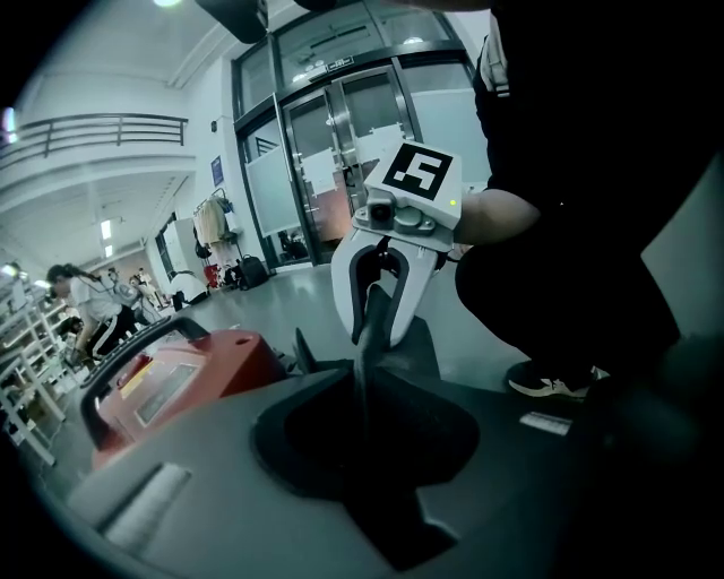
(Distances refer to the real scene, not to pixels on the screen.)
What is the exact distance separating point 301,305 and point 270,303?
389 mm

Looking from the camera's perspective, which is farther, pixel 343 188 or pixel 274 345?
pixel 343 188

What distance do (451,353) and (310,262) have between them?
222.6 cm

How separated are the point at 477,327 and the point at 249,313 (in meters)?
1.601

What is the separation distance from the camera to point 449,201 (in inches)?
5.13

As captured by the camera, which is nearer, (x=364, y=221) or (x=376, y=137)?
(x=364, y=221)

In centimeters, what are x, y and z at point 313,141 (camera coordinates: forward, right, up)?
(172.3, -57.9, 182.4)

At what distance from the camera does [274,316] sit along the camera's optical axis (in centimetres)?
117.8

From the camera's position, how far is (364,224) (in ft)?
0.551

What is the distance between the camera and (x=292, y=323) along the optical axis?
102.2cm

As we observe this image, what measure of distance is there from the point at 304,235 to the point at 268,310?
1310mm

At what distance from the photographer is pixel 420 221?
14.6 centimetres

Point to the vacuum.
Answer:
(170, 380)

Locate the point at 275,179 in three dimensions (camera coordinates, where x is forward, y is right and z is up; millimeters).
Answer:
(2065, -1214, 1547)

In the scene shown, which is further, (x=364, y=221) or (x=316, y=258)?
(x=316, y=258)

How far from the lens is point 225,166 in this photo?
5.974 feet

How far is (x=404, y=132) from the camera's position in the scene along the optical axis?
145.9cm

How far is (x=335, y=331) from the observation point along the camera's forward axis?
856mm
